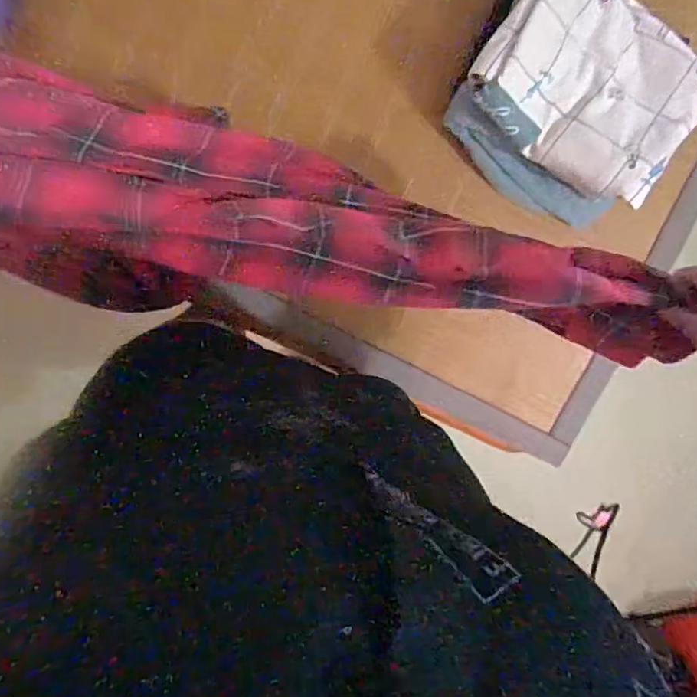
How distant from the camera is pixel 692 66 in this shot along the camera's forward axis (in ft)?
1.957

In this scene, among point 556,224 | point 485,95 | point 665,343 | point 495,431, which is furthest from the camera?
point 495,431

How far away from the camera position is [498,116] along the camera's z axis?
0.585m

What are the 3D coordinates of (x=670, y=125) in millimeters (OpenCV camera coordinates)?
(351, -243, 595)

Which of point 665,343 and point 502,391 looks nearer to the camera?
point 665,343

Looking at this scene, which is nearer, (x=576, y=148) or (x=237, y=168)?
(x=237, y=168)

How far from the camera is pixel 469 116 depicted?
665 mm

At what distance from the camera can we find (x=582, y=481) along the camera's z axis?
764 millimetres

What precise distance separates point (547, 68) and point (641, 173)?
0.151 metres

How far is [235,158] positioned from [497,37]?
32.6 cm

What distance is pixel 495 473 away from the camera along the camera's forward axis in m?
0.816

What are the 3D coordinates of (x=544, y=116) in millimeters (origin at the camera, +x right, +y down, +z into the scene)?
(213, -253, 594)

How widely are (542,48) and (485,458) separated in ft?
1.753

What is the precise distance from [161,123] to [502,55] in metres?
0.355

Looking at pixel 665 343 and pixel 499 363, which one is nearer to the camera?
pixel 665 343

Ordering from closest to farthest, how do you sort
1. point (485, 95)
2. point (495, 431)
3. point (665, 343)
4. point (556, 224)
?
point (665, 343)
point (485, 95)
point (556, 224)
point (495, 431)

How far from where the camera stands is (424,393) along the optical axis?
841 millimetres

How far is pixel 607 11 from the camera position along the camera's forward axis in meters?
0.578

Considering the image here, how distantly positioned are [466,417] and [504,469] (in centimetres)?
8.9

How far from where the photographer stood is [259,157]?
0.445 metres

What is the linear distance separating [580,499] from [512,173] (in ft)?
1.455

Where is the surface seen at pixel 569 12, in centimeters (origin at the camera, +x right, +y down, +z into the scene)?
(23.2, -35.2, 56.6)

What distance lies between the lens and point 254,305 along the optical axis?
16.96 inches
